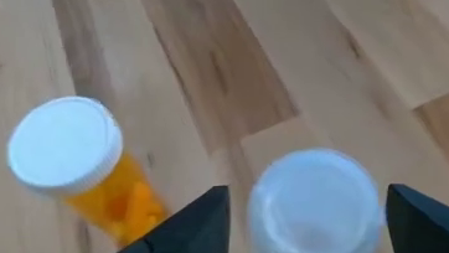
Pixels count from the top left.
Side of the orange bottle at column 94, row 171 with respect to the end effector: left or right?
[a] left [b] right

[a]

